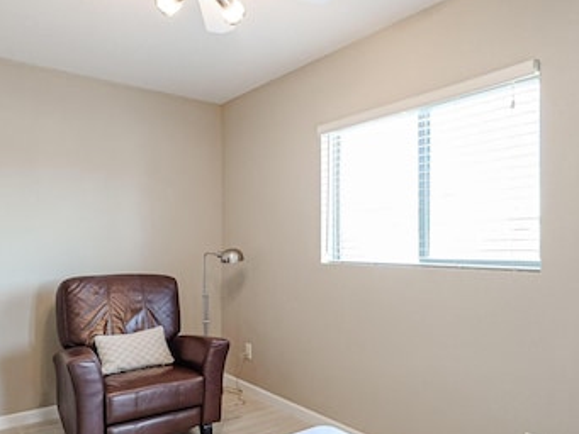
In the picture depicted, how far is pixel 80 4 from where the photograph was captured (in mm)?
2642

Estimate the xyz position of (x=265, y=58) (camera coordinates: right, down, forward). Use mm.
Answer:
(-146, -1060, 3332)

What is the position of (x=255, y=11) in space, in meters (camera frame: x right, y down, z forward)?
(-0.17, -1.09, 2.66)

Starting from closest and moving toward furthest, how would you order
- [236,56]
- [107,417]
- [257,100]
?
[107,417] → [236,56] → [257,100]

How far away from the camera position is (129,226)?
3.90m

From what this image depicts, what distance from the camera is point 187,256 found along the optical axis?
417cm

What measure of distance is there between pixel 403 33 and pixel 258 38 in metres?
0.87

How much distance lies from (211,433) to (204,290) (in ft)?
4.57

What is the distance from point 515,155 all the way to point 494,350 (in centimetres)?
91

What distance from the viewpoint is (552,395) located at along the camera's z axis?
193 centimetres

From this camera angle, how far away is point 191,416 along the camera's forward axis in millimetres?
2871

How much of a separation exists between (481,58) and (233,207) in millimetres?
2461

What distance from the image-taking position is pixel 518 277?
82.3 inches

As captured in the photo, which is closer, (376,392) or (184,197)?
(376,392)

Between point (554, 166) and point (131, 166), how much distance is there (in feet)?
10.0

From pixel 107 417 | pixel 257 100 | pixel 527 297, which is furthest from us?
pixel 257 100

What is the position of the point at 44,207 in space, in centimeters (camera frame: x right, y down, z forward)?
(-170, -6, 355)

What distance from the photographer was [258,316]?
3830 millimetres

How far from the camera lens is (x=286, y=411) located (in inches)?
137

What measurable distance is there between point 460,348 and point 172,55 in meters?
2.54

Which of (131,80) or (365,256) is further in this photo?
(131,80)

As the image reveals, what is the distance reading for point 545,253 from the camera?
6.54ft
